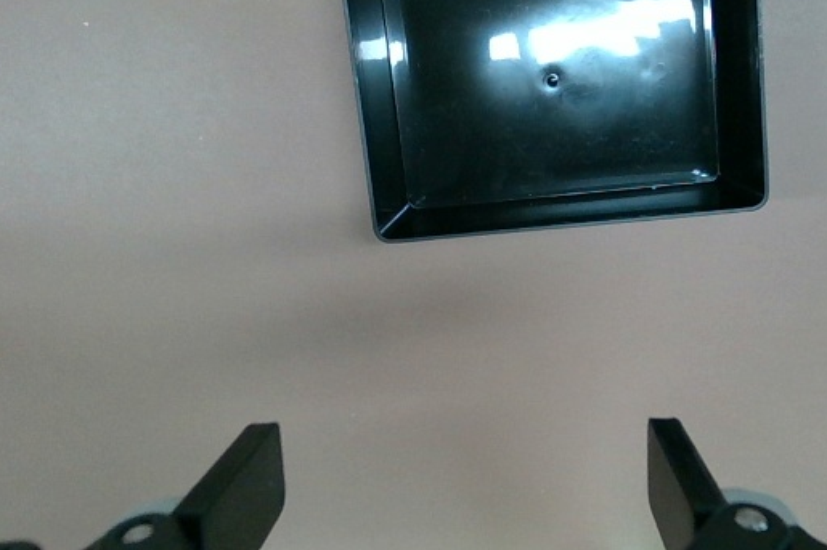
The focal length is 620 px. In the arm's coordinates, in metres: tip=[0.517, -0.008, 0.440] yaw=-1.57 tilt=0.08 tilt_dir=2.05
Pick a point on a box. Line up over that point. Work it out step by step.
Box: at (363, 109)
Where the gripper would land: (524, 196)
Error right in the image ≈ -0.132 m
Error up in the image ≈ 0.085 m
Image right, in the arm's axes = (cos(yaw), sin(yaw)) = (cos(-1.57), sin(-1.57)) = (0.001, -1.000)
Image up, in the arm's axes = (-sin(yaw), cos(yaw)) = (1.000, 0.001)
Move = error right * image right + error up * image up = -0.132 * (0.001, -1.000) + 0.085 * (1.000, 0.001) = (0.085, 0.132) m
New position = tip + move = (0.517, -0.008) + (0.085, 0.132) = (0.602, 0.124) m
Distance to move = sqrt(0.085^2 + 0.132^2) = 0.157 m
Lined up to begin with (within 0.02 m)? 0.157 >= 0.02, so no
